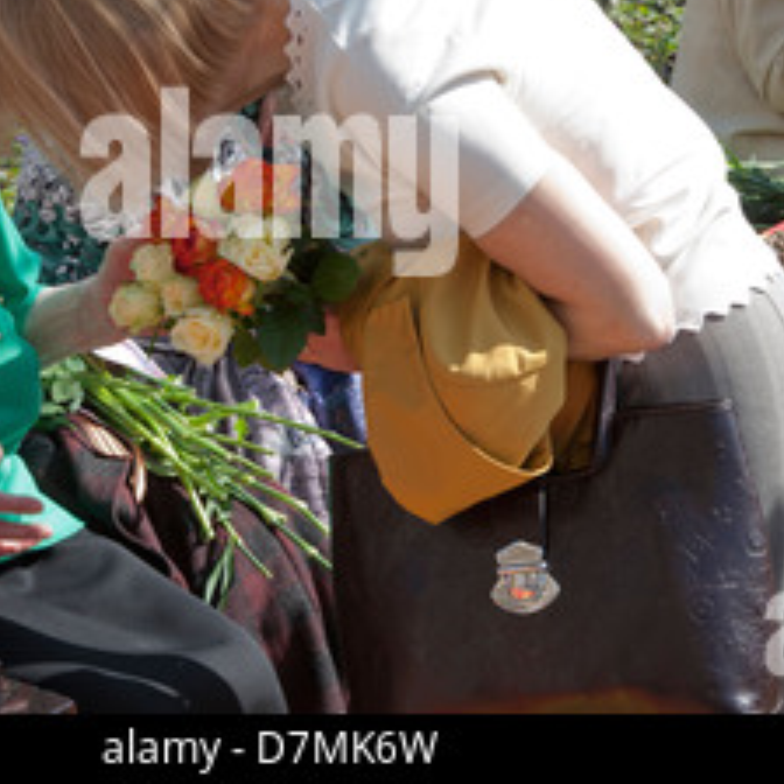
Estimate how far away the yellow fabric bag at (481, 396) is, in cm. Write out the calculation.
Edges: (377, 243), (492, 499)
Real size ≈ 31.4 cm
Size in the image = √((492 − 377)² + (499 − 243)²) = 281 px
Focal length ≈ 2030 px
Depth = focal length × real size / size in the image = 2030 × 31.4 / 281 = 226.8 cm
